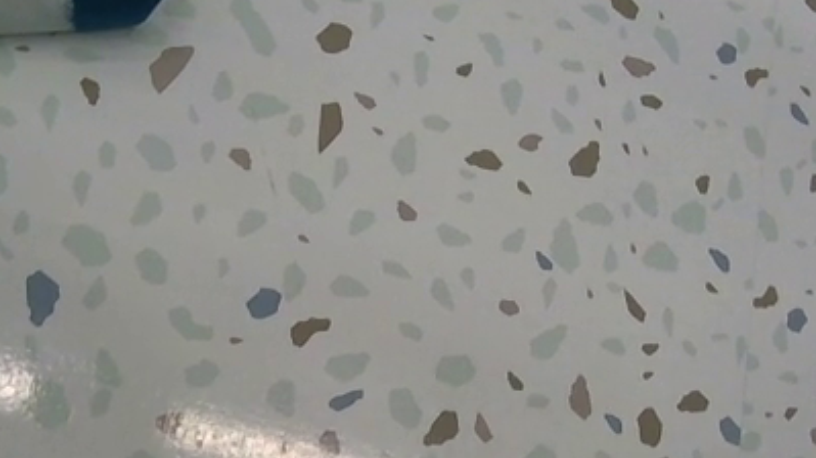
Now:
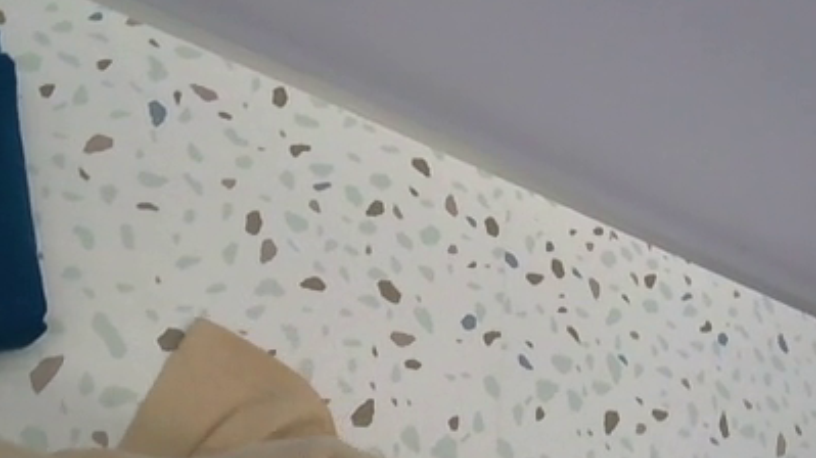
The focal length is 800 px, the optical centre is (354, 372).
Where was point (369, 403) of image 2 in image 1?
[592, 147]
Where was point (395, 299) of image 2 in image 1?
[630, 14]
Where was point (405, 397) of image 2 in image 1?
[641, 144]
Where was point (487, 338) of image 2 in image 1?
[750, 77]
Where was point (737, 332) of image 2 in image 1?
out of view
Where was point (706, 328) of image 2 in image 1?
out of view
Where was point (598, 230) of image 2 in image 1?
out of view
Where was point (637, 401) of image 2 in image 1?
out of view
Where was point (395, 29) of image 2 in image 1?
out of view
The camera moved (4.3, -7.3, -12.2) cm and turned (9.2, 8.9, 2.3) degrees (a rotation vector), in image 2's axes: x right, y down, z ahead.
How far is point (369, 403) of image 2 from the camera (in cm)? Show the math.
Same point in image 1: (592, 147)
Lens distortion: small
Without the rotation = (592, 147) rotated by (-9.2, -8.9, -2.3) degrees = (450, 279)
Shift in y = 279 - 403 = -124 px
Pixels from centre = 279 - 372 = -93 px
Depth = (focal length × move down - pixels from centre × move ahead) / shift = (800 × (-7.3) - (-93) × (-12.2)) / (-124) = (-5840 - 1134.6) / (-124) = -6974.6 / (-124) = 56.2 cm
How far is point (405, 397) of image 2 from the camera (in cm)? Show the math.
Same point in image 1: (641, 144)
Lens distortion: small
Without the rotation = (641, 144) rotated by (-9.2, -8.9, -2.3) degrees = (494, 276)
Shift in y = 276 - 397 = -121 px
Pixels from centre = 276 - 372 = -96 px
Depth = (focal length × move down - pixels from centre × move ahead) / shift = (800 × (-7.3) - (-96) × (-12.2)) / (-121) = (-5840 - 1171.2) / (-121) = -7011.2 / (-121) = 57.9 cm
